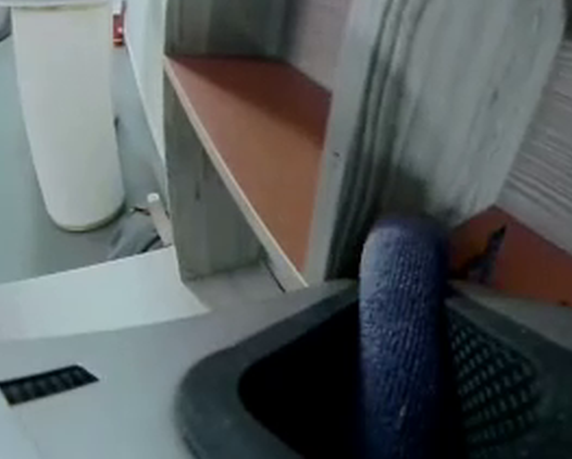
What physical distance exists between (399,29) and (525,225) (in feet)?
0.522

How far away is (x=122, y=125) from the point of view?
1.527 m

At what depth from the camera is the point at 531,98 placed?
4.98 inches

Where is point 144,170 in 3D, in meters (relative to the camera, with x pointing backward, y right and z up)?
(-1.354, -0.571, 0.206)

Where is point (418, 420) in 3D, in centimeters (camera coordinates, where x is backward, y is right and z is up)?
(-9.0, 3.3, -5.7)

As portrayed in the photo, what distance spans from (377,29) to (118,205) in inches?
49.71

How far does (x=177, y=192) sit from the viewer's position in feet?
1.421

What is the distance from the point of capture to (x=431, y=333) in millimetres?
92

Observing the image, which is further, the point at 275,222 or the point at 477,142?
the point at 275,222

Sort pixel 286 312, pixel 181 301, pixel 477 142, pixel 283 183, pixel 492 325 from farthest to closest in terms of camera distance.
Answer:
pixel 181 301 > pixel 283 183 > pixel 477 142 > pixel 286 312 > pixel 492 325

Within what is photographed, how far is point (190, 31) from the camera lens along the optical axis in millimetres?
305

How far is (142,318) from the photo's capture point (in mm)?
495

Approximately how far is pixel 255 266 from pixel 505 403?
1.675 ft

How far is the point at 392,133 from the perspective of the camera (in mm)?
88

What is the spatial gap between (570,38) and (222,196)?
0.430 metres

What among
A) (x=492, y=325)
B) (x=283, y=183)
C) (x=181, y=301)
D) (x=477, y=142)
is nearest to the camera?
(x=492, y=325)

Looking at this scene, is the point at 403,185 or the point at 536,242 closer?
the point at 403,185

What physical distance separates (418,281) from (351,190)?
3.2cm

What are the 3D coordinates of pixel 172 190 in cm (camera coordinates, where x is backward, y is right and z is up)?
(-43.0, -14.2, 4.4)

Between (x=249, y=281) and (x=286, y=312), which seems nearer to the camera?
(x=286, y=312)

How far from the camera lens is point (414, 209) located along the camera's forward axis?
12.2cm

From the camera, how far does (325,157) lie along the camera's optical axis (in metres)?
0.092

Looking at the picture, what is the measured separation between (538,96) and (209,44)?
318 mm
